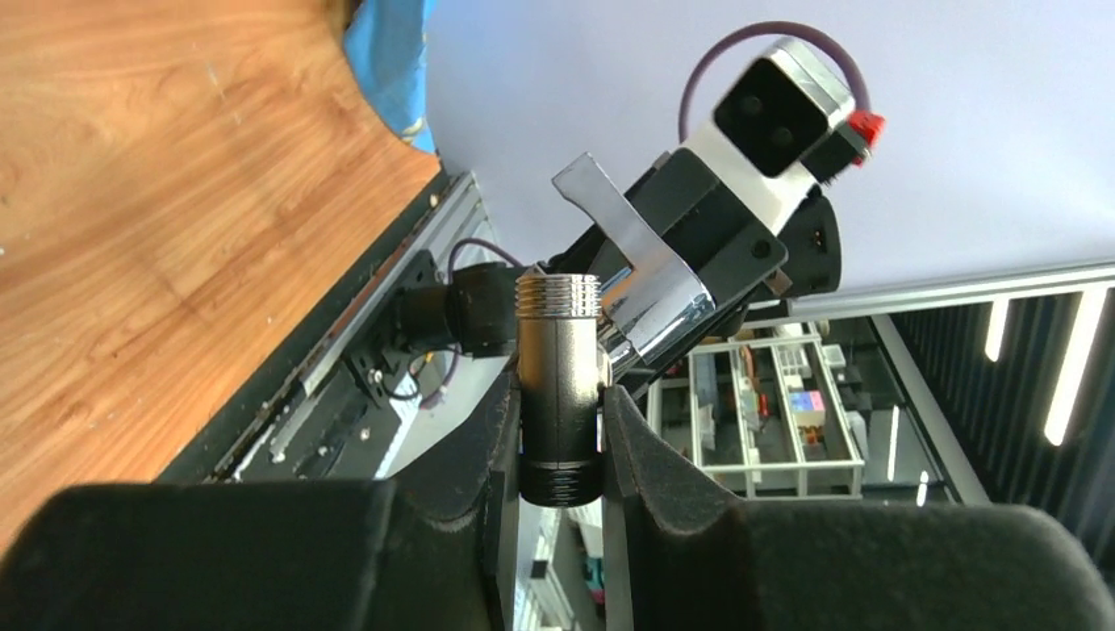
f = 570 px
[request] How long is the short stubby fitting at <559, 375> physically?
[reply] 2.0 inches.
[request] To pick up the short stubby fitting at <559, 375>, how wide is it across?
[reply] 0.7 inches.
